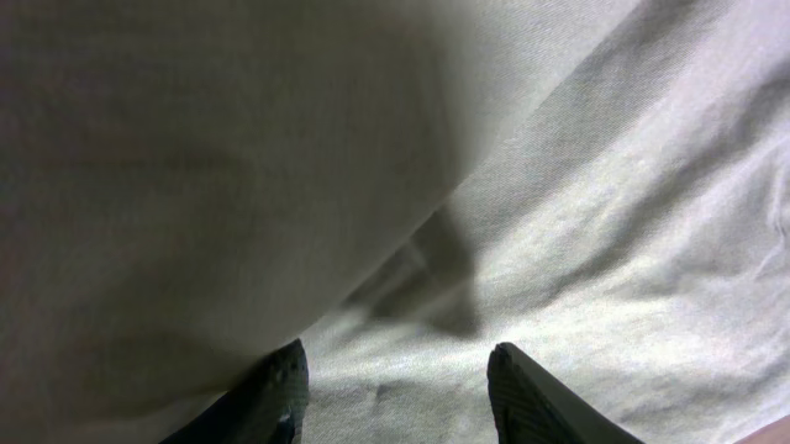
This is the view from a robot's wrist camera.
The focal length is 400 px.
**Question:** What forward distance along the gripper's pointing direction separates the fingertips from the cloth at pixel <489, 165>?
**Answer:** About 3 cm

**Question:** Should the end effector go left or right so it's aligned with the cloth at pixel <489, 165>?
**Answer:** Right

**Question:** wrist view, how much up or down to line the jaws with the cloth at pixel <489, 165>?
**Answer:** 4 cm up

